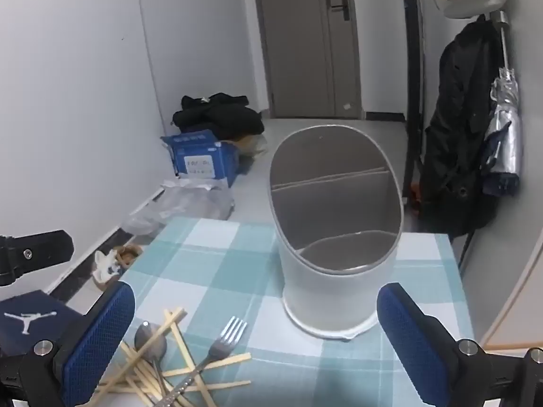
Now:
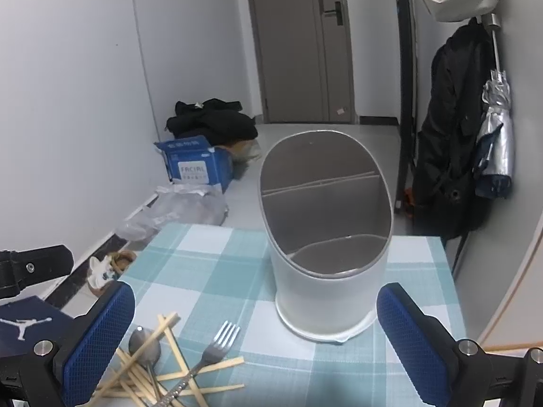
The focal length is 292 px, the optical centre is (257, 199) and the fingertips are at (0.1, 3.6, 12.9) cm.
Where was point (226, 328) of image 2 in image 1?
[233, 323]
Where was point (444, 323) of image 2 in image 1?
[447, 322]
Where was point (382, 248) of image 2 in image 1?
[392, 244]
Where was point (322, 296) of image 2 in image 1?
[330, 292]
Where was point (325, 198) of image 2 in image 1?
[334, 193]
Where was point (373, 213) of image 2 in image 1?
[382, 209]
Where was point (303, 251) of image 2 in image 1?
[312, 247]
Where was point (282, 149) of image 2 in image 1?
[291, 144]
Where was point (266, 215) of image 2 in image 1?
[275, 210]
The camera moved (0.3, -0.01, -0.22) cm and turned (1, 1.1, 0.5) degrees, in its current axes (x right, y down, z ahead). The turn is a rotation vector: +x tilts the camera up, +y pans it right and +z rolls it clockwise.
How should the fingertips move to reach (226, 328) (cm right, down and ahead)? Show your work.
Same point in image 1: (233, 323)
Lens distortion: small
With the camera's turn undone = (233, 323) rotated by (-1, -1.1, -0.5) degrees = (228, 330)
Shift in x = 228 - 226 = 2 px, too small to triangulate
Depth by eye ~ 29.0 cm
Right of the camera ~ -3.3 cm
Down from the camera ~ 13.8 cm
Offset = (right, down, depth) - fingertips = (-3.3, 13.8, 29.0) - (0.1, 3.6, 12.9) = (-3.4, 10.2, 16.1) cm
Between the fingers? no
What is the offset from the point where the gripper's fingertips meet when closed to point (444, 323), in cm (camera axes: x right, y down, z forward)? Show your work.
Same point in image 1: (447, 322)
Lens distortion: too large to triangulate
Depth by eye ~ 23.9 cm
Right of the camera ~ 19.6 cm
Down from the camera ~ 12.9 cm
Offset = (right, down, depth) - fingertips = (19.6, 12.9, 23.9) - (0.1, 3.6, 12.9) = (19.5, 9.3, 11.0) cm
Between the fingers? no
